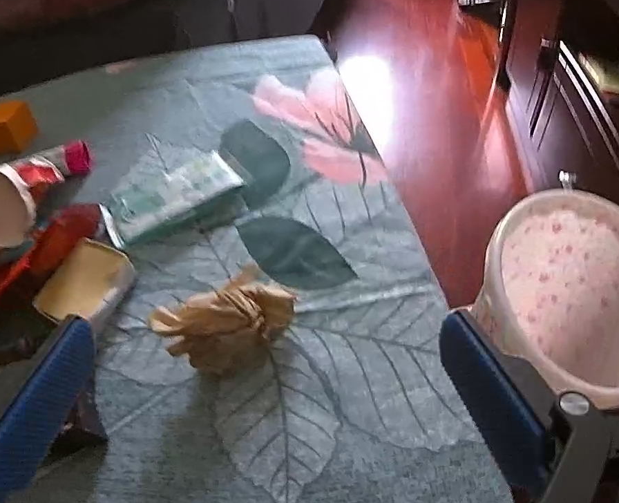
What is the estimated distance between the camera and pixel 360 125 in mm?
315

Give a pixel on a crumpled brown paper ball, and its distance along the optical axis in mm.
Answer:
(228,323), 179 mm

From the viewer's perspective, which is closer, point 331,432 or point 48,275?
point 331,432

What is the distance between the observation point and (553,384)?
26.6 cm

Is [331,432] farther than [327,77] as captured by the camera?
No

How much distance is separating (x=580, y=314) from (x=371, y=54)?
49.48 inches

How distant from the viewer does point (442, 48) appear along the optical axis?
1.470 metres

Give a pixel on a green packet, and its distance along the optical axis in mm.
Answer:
(176, 195), 251 mm

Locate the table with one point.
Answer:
(269, 461)

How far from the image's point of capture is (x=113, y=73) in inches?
15.00

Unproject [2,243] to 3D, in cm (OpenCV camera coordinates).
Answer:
(-18.6, 0.1, 21.1)

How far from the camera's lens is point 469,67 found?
54.29 inches

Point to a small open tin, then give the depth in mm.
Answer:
[86,285], 202 mm

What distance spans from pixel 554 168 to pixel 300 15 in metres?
0.805

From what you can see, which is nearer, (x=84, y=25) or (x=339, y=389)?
(x=339, y=389)

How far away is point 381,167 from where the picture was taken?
0.286 metres

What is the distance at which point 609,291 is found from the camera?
40.1 cm

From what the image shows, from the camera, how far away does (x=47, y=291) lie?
19.6cm

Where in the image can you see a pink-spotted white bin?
[587, 296]

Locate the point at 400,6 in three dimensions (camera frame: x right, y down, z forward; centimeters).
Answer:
(45.6, -113.5, 173.7)

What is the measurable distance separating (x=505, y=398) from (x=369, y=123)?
1.154m

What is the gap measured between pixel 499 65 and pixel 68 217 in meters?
1.442
